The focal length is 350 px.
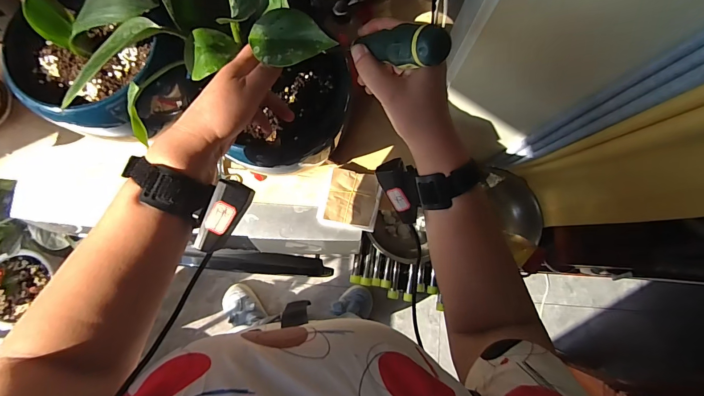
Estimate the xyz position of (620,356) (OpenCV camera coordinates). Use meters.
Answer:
(0.945, 0.560, 1.248)

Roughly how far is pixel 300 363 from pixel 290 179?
0.391 metres

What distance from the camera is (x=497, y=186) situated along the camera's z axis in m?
0.939

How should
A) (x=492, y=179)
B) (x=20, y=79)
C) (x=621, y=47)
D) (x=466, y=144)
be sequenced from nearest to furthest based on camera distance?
1. (x=20, y=79)
2. (x=621, y=47)
3. (x=466, y=144)
4. (x=492, y=179)

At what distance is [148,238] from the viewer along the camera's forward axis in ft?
0.976

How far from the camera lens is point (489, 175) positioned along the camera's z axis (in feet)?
2.983

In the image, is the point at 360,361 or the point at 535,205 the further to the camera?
the point at 535,205

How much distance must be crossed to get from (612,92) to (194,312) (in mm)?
1436

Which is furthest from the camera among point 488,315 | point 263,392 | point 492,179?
point 492,179

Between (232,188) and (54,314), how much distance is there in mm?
161

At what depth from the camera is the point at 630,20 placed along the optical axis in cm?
48.0

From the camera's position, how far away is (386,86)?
30.9 cm

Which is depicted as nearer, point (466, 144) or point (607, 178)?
point (607, 178)

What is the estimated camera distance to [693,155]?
0.476m

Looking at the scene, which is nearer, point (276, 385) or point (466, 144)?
point (276, 385)

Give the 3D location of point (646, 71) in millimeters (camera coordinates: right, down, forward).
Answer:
(382, -164, 458)

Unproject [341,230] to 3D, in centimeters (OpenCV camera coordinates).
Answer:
(-1.7, 5.5, 59.0)

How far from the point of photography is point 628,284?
50.73 inches

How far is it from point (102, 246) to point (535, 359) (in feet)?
1.191

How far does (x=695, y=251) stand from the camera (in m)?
0.883

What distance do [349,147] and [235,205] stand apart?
11.77 inches

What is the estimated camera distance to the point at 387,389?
22.8 cm

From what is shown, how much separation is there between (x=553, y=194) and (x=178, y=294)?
1.251 meters
